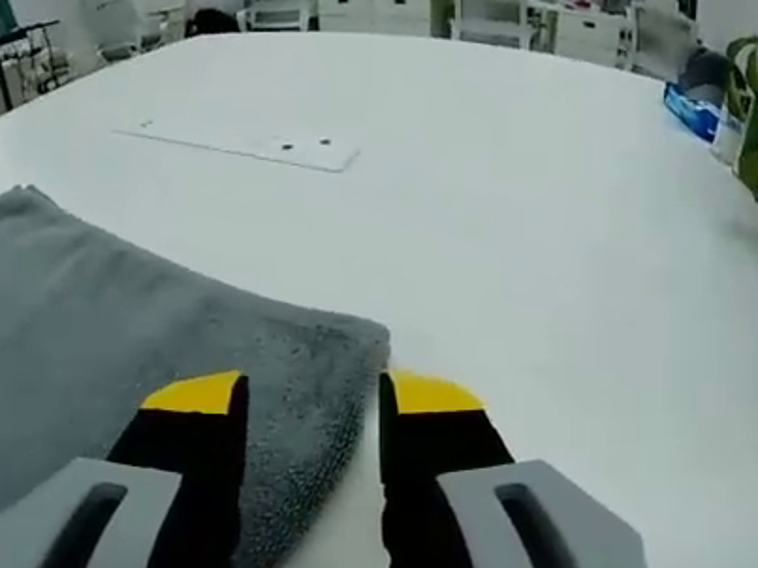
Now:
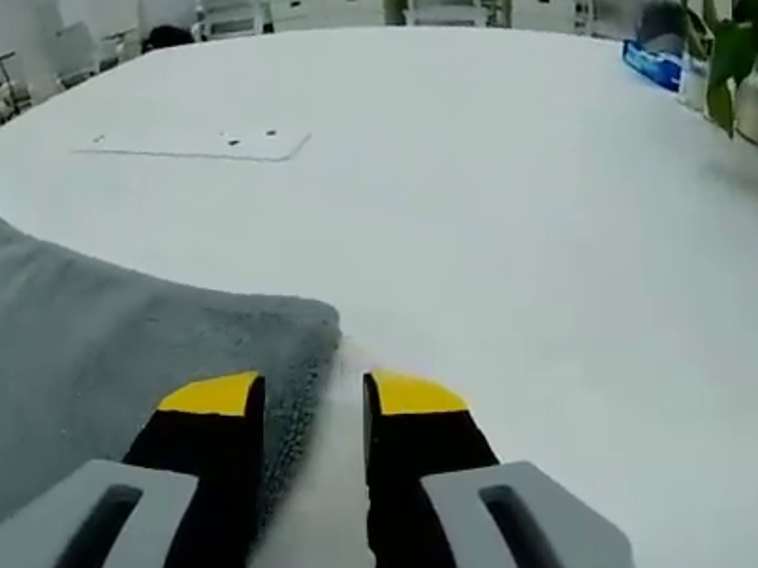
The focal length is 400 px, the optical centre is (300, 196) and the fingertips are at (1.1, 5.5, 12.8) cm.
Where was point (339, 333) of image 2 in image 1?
[389, 351]
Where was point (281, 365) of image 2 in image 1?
[335, 379]
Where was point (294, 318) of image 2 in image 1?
[349, 333]
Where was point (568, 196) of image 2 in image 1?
[602, 240]
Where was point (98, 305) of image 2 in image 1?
[152, 301]
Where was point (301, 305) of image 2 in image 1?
[357, 324]
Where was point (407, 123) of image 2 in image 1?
[458, 147]
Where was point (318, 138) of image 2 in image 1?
[369, 151]
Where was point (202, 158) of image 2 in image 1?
[253, 159]
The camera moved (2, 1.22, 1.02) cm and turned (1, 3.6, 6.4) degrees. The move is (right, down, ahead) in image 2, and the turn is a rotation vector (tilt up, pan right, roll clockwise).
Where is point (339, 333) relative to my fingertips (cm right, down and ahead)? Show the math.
Match in image 1: (389, 351)
Lens distortion: too large to triangulate
Estimated depth ≈ 15.2 cm
Right of the camera ≈ 1.5 cm
Down from the camera ≈ 5.4 cm
Offset = (right, down, depth) − fingertips = (1.5, 5.4, 15.2) − (1.1, 5.5, 12.8) = (0.4, -0.1, 2.4) cm
Is that point where the fingertips would close? no
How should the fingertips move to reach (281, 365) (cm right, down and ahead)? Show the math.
Match in image 1: (335, 379)
Lens distortion: too large to triangulate
Estimated depth ≈ 13.8 cm
Right of the camera ≈ -0.7 cm
Down from the camera ≈ 6.3 cm
Offset = (right, down, depth) − fingertips = (-0.7, 6.3, 13.8) − (1.1, 5.5, 12.8) = (-1.8, 0.8, 1.0) cm
Is that point where the fingertips would close? maybe
